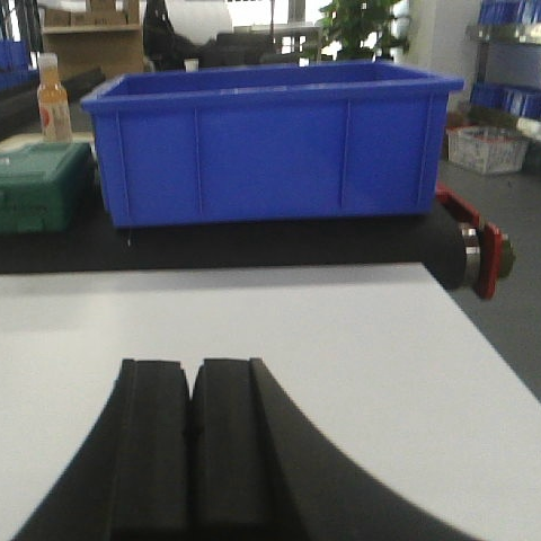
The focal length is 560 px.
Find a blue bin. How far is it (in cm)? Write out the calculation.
Location: (271, 140)
Edge pixels: (97, 151), (442, 135)
Size in the image = sqrt((442 - 97)^2 + (151 - 135)^2) = 345 px
Real size: about 44.3 cm
Depth = focal length * real size / size in the image = 560 * 44.3 / 345 = 71.9 cm
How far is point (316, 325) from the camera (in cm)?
59.0
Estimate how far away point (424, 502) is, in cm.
37.0
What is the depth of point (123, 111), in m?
0.705
